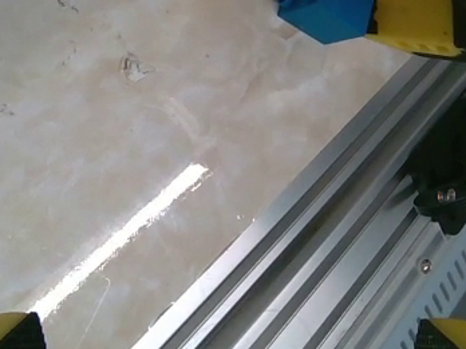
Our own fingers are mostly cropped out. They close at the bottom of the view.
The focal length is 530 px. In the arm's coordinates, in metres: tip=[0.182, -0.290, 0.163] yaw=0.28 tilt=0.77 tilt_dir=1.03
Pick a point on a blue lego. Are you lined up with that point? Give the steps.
Blue lego: at (328, 4)
Spot straight below the gripper: (17, 244)
Error right in the image ~ 0.143 m
Error up in the image ~ 0.117 m
Image right, in the arm's axes = (cos(yaw), sin(yaw)) = (cos(0.28), sin(0.28)) = (0.961, 0.276)
Image up, in the arm's axes = (-sin(yaw), cos(yaw)) = (-0.276, 0.961)
Move = error right * image right + error up * image up = 0.143 * (0.961, 0.276) + 0.117 * (-0.276, 0.961) = (0.105, 0.152) m
Target = tip + move = (0.182, -0.290) + (0.105, 0.152) = (0.287, -0.138) m
Length of the move = sqrt(0.105**2 + 0.152**2) = 0.185 m
Lined up (within 0.02 m)? 0.185 >= 0.02, so no
